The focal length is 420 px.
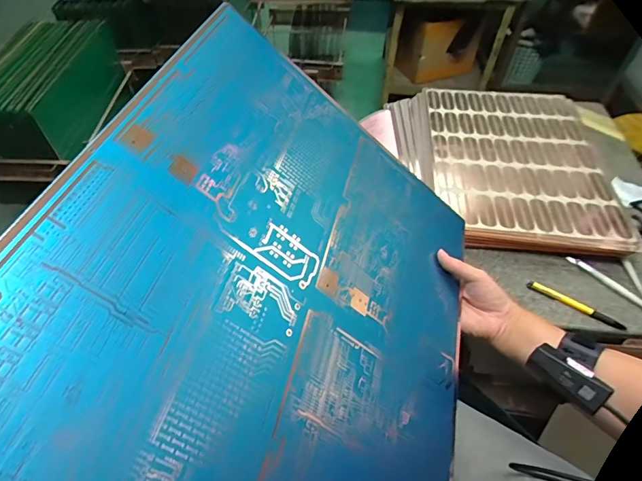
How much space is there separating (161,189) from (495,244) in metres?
0.571

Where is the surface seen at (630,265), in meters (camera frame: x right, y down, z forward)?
(0.484, 0.040, 0.699)

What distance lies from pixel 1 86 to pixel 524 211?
1.625 meters

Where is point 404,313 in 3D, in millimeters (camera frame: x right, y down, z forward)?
(85, 75, 440)

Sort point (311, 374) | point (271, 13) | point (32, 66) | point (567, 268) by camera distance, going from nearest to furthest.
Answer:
1. point (311, 374)
2. point (567, 268)
3. point (32, 66)
4. point (271, 13)

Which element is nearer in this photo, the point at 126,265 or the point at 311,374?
the point at 126,265

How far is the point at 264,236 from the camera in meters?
0.354

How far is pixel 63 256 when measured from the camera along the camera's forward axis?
241 mm

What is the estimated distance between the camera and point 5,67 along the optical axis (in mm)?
1451

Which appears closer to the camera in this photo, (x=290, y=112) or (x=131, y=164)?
(x=131, y=164)

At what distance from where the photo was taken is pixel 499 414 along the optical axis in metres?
0.625

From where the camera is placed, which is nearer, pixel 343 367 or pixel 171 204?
pixel 171 204

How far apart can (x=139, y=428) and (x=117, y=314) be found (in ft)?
0.224

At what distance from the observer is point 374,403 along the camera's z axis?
373 mm

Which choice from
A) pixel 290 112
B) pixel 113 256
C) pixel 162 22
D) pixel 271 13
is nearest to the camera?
pixel 113 256

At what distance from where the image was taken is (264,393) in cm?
30.1

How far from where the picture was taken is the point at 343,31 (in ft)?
7.186

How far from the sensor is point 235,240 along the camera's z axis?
33.5cm

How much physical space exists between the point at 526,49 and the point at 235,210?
92.13 inches

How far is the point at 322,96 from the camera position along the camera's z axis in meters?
0.487

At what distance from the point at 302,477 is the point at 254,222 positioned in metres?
0.198

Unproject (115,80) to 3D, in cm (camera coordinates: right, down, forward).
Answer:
(-82.0, -64.0, 162.0)

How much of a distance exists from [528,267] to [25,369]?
69.1 cm
